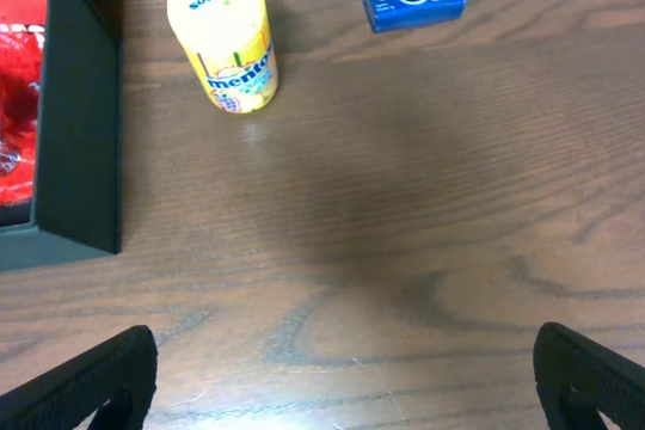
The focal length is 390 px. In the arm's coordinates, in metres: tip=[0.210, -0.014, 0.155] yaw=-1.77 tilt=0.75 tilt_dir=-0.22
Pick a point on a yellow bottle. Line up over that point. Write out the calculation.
Yellow bottle: pixel (221, 31)
Going straight down, the gripper lands at: (334, 347)
Offset right in the picture ≈ -0.067 m
Offset up in the picture ≈ 0.169 m
Picture right, in the arm's axes = (cos(yaw), sin(yaw)) = (cos(-1.77), sin(-1.77)) = (-0.198, -0.980)
Picture up, in the arm's axes = (-sin(yaw), cos(yaw)) = (0.980, -0.198)
Move = offset right × picture right + offset up × picture up = -0.067 × (-0.198, -0.980) + 0.169 × (0.980, -0.198) = (0.179, 0.032) m
New position = tip + move = (0.210, -0.014) + (0.179, 0.032) = (0.389, 0.018) m
Length of the move = √(0.179² + 0.032²) = 0.182 m
Already lined up (within 0.02 m)? 0.182 ≥ 0.02, so no
